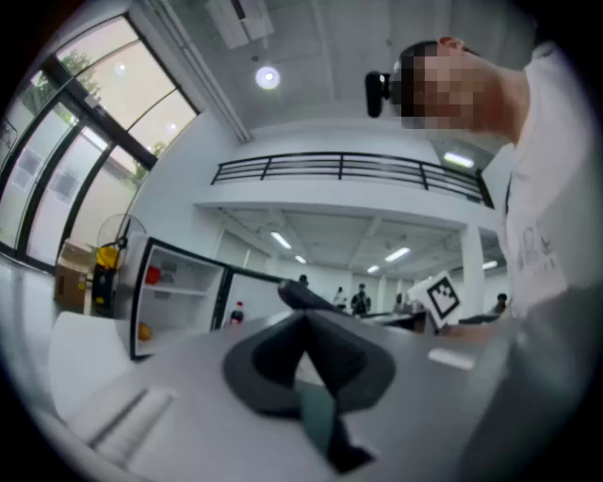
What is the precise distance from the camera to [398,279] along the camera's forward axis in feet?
19.64

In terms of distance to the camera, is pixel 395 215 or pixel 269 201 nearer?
pixel 395 215

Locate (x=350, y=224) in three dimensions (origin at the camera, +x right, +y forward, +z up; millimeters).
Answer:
(1036, 2958, 343)

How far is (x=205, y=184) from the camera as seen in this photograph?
299.8cm

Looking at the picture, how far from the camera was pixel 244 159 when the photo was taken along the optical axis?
3.08 meters

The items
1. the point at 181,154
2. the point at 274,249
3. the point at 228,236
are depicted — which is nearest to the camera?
the point at 181,154

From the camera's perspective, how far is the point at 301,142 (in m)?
3.03

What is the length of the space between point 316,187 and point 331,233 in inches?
64.62

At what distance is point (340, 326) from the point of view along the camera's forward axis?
79mm

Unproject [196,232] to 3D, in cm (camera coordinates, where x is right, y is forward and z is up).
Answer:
(-255.3, 294.5, 17.8)

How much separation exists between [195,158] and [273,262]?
5.00 metres

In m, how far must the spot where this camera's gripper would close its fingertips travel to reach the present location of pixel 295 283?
0.13

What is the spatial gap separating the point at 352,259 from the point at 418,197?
130.71 inches

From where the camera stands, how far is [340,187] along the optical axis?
6.860 feet

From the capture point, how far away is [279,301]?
69.5 centimetres

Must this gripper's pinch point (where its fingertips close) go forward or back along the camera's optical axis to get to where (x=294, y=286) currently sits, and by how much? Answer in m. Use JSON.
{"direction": "forward", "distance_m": 0.117}

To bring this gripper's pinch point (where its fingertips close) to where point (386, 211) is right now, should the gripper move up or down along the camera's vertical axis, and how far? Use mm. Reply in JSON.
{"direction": "up", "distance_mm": 469}

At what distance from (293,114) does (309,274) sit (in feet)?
19.42

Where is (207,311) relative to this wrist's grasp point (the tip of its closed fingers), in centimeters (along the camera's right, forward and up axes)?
(-50.0, 50.1, -31.4)

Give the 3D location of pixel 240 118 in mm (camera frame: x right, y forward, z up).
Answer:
(-1753, 3083, 3463)

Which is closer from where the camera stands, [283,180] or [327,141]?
[283,180]

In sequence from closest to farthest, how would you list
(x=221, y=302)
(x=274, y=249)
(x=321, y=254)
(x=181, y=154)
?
(x=221, y=302)
(x=181, y=154)
(x=321, y=254)
(x=274, y=249)

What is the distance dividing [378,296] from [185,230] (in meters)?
7.41

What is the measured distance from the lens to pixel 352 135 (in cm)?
283.5

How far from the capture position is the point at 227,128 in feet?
10.32

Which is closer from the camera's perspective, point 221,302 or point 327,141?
point 221,302

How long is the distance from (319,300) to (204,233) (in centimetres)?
390.5
